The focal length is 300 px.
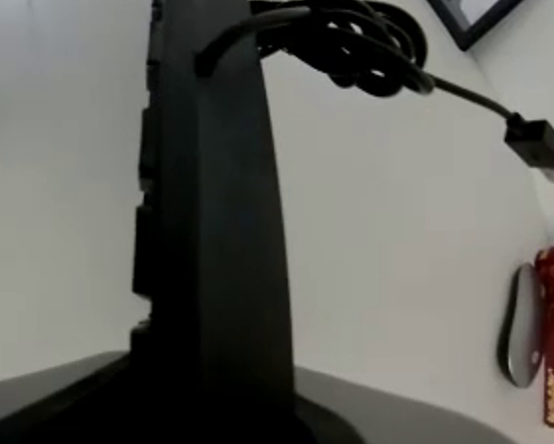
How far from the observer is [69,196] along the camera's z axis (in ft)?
0.435

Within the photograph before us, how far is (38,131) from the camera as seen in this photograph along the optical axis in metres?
0.134

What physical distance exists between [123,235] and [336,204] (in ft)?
0.426

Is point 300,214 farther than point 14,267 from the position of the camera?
Yes

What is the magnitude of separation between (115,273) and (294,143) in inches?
5.44

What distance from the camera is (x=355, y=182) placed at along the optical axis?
20.6 cm

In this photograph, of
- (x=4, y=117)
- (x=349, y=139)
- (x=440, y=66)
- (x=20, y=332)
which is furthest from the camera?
(x=440, y=66)

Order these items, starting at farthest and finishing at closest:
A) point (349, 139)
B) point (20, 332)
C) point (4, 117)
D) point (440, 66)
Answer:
1. point (440, 66)
2. point (349, 139)
3. point (4, 117)
4. point (20, 332)

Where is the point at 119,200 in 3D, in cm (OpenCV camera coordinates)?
(-8.4, -1.2, 14.3)

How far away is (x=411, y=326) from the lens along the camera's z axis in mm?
190

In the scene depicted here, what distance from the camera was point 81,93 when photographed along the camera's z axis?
15.2 cm

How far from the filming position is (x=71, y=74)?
0.153 meters

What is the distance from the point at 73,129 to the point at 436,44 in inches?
16.05

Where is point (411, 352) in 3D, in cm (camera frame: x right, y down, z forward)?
(8.7, 8.0, 18.4)

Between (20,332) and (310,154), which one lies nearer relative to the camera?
(20,332)

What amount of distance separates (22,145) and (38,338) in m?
0.114

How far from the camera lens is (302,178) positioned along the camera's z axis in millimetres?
192

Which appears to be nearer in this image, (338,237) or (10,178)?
(10,178)

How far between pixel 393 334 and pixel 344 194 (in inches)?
3.60

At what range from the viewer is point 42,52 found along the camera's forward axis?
5.84 inches

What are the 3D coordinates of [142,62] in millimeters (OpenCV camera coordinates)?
(-87, -113, 176)

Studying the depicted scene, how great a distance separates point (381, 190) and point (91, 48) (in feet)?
0.753

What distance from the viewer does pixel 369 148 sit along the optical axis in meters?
0.222
